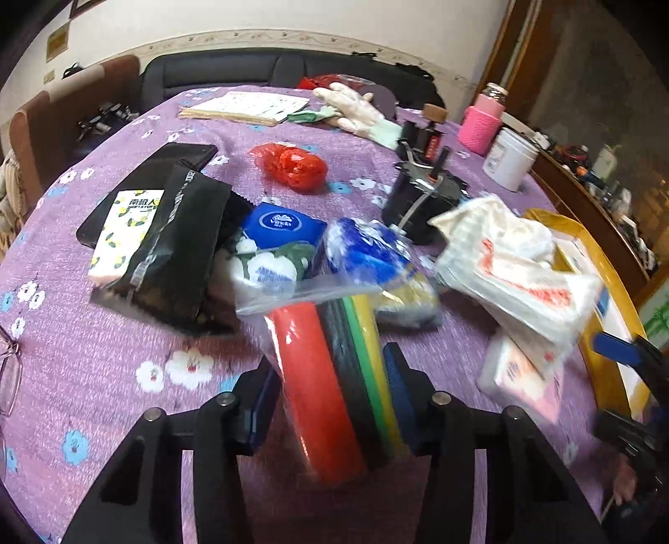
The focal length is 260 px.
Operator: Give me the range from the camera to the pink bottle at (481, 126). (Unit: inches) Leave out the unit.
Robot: 17
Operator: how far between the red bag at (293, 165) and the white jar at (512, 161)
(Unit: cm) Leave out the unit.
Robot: 41
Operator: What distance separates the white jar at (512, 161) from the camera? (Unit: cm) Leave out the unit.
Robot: 35
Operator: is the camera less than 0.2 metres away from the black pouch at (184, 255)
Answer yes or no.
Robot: yes
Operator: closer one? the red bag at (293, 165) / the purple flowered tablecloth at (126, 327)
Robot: purple flowered tablecloth
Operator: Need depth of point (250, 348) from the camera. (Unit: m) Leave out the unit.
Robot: 0.13
